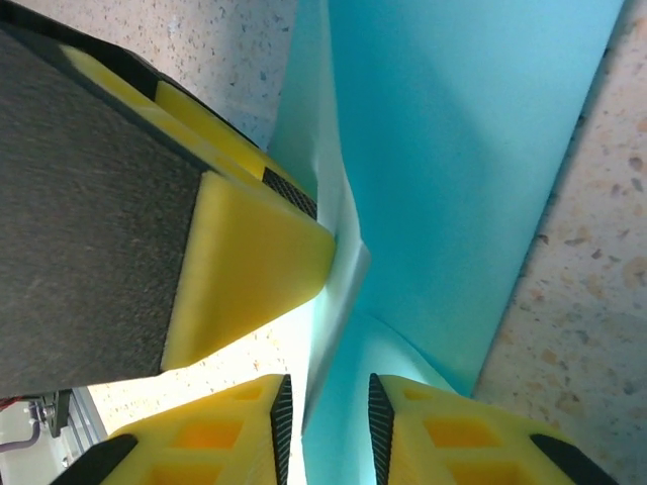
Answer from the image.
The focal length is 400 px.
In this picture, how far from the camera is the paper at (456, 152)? About 9.4 cm from the camera.
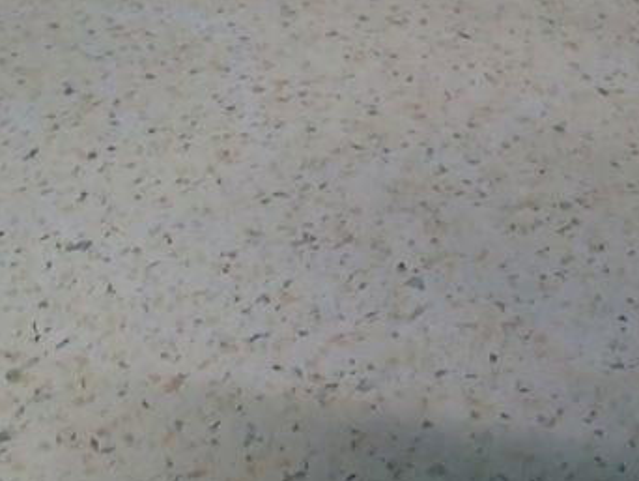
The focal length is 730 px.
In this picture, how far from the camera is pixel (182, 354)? About 20.1 cm from the camera.
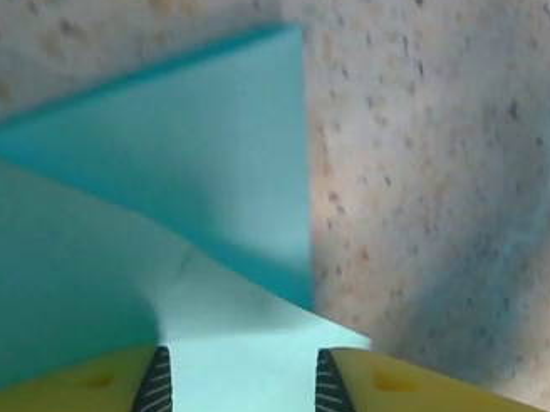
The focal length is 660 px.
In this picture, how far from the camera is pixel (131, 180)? About 8.6 cm from the camera.
